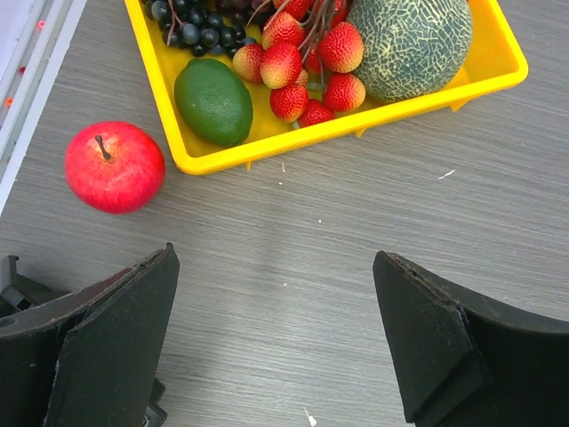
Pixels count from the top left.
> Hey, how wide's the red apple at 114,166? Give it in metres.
0.074
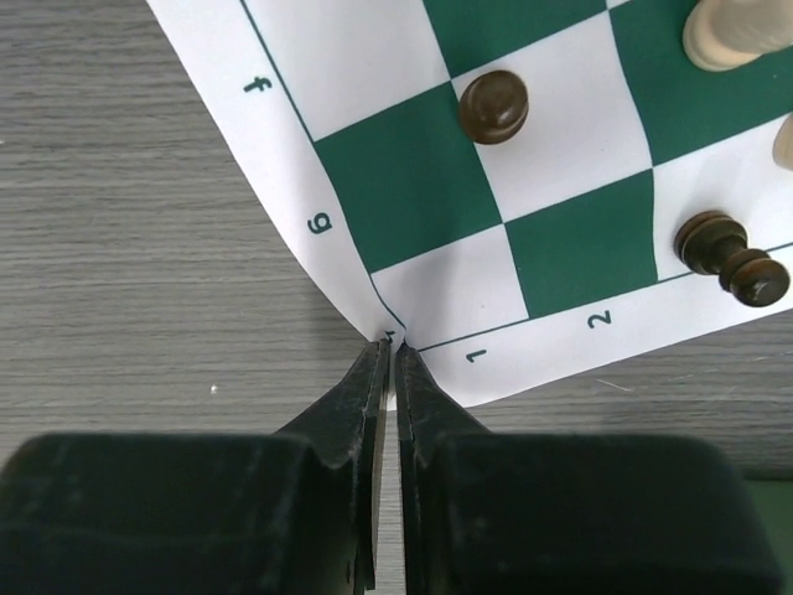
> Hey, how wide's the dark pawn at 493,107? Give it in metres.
0.016
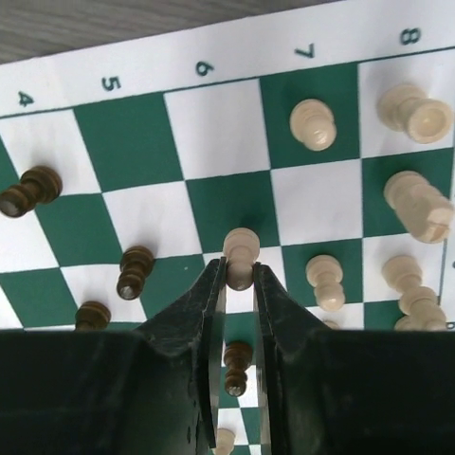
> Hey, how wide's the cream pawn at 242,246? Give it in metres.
0.013
